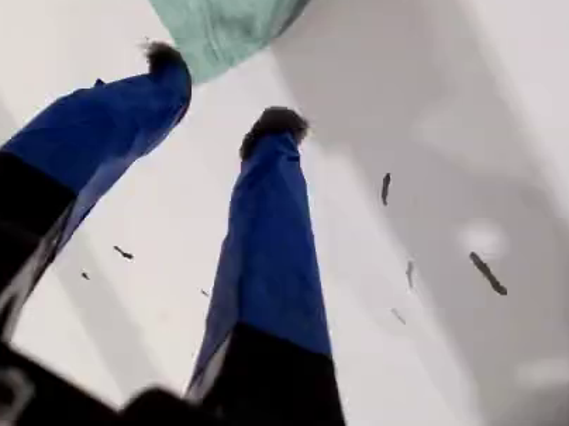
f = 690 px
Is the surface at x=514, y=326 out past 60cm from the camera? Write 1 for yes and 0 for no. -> 0
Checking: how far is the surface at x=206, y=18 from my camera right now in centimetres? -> 24.8cm
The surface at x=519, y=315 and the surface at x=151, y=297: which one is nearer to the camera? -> the surface at x=519, y=315
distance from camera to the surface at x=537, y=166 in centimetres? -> 20.8cm
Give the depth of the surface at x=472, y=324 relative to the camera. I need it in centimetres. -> 23.7cm
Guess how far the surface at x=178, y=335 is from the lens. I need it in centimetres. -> 31.2cm
